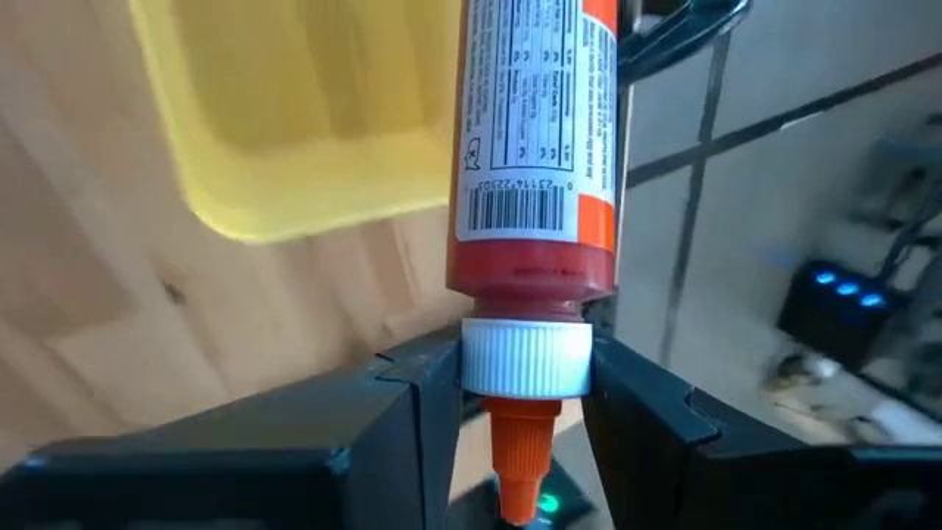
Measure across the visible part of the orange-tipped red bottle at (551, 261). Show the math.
True size ≈ 3.2 cm
Endpoints: (448, 258), (612, 263)
Size in the image = √((612 − 448)² + (263 − 258)²) = 164 px
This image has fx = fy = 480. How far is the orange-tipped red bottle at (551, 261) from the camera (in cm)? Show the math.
Distance = focal length × true size ÷ size in the image = 480 × 3.2 ÷ 164 = 9.4 cm
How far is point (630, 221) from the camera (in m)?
1.739
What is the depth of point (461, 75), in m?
0.099
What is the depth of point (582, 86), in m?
0.090
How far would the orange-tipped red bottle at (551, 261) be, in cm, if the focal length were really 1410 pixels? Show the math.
Distance = focal length × true size ÷ size in the image = 1410 × 3.2 ÷ 164 = 27.5 cm
